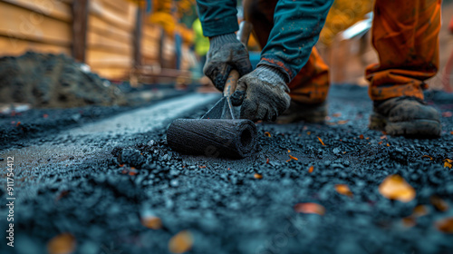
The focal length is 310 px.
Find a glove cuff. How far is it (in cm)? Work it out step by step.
Pixel: (222, 40)
Opposite edges: (209, 43), (235, 37)
Span in the image = √((235 − 209)² + (43 − 37)²) = 27 px
True span ≈ 7.4 cm
Distance from the camera = focal length × true span / span in the image = 310 × 7.4 / 27 = 85.0 cm
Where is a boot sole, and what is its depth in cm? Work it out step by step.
Pixel: (406, 126)
Opposite edges: (370, 123), (441, 130)
Span in the image = √((441 − 370)² + (130 − 123)²) = 71 px
True span ≈ 20.8 cm
Distance from the camera = focal length × true span / span in the image = 310 × 20.8 / 71 = 90.8 cm
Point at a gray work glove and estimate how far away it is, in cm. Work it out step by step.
Pixel: (262, 94)
Opposite edges: (241, 108), (284, 80)
Span in the image = √((284 − 241)² + (108 − 80)²) = 51 px
True span ≈ 12.6 cm
Distance from the camera = focal length × true span / span in the image = 310 × 12.6 / 51 = 76.6 cm
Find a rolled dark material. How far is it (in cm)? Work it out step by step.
Pixel: (213, 137)
Opposite edges: (167, 135), (255, 139)
Span in the image = √((255 − 167)² + (139 − 135)²) = 88 px
True span ≈ 19.6 cm
Distance from the camera = focal length × true span / span in the image = 310 × 19.6 / 88 = 69.0 cm
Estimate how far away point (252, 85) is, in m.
0.755
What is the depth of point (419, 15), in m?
0.942
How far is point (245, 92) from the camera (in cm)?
77.6
